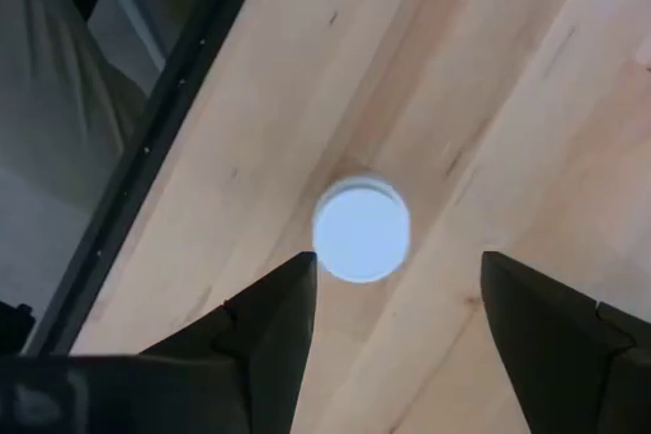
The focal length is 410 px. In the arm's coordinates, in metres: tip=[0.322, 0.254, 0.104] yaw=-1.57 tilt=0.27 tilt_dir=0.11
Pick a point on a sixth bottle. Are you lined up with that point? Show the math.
Sixth bottle: at (362, 231)
Going straight down, the gripper lands at: (400, 243)
Offset right in the picture ~ -0.013 m
Offset up in the picture ~ 0.004 m
Picture right, in the arm's axes = (cos(yaw), sin(yaw)) = (cos(-1.57), sin(-1.57)) = (0.001, -1.000)
Picture up, in the arm's axes = (-sin(yaw), cos(yaw)) = (1.000, 0.001)
Move = offset right * picture right + offset up * picture up = -0.013 * (0.001, -1.000) + 0.004 * (1.000, 0.001) = (0.004, 0.013) m
Target = tip + move = (0.322, 0.254) + (0.004, 0.013) = (0.326, 0.267) m
Length of the move = sqrt(0.004**2 + 0.013**2) = 0.014 m
Lined up (within 0.02 m)? 0.014 < 0.02, so yes
